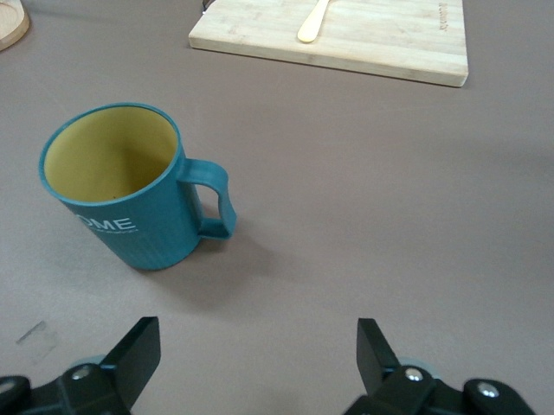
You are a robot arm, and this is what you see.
Q1. If the gripper moved sideways into the cup located at x=116, y=164, which side of the gripper, right or left, would trail behind the contact, as the camera sees it?
A1. right

Q2. If a crop mistakenly cut the cup located at x=116, y=164 out of the photo, which half was removed, left or right?
A2. left

Q3. Which border of the frame, right or left, lies nearest the cutting board located at x=407, y=39?
A3. right

